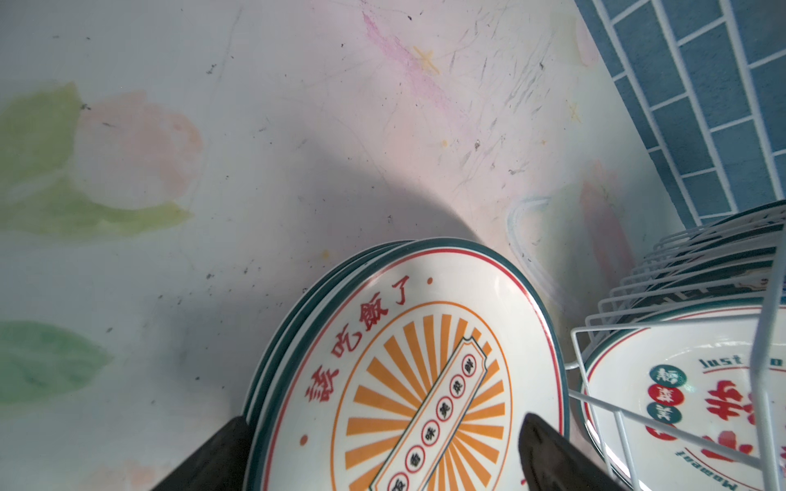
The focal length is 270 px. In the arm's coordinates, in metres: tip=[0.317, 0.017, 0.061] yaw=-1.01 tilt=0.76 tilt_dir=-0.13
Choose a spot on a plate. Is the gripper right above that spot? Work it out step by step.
Plate: pixel (399, 372)
Where the gripper would land: (357, 410)
Gap right in the picture ≈ 0.024 m
Gap up in the picture ≈ 0.010 m
Picture right, in the arm's axes = (cos(yaw), sin(yaw)) = (cos(-1.01), sin(-1.01)) = (0.532, -0.847)
Picture up, in the arm's axes = (-sin(yaw), cos(yaw)) = (0.847, 0.532)
Move = gap right × picture right + gap up × picture up = 0.024 × (0.532, -0.847) + 0.010 × (0.847, 0.532) = (0.021, -0.015) m
New position = tip + move = (0.317, 0.017) + (0.021, -0.015) = (0.338, 0.002) m
Length of the move = √(0.021² + (-0.015)²) = 0.026 m
Lined up (within 0.02 m)? 0.026 ≥ 0.02, so no
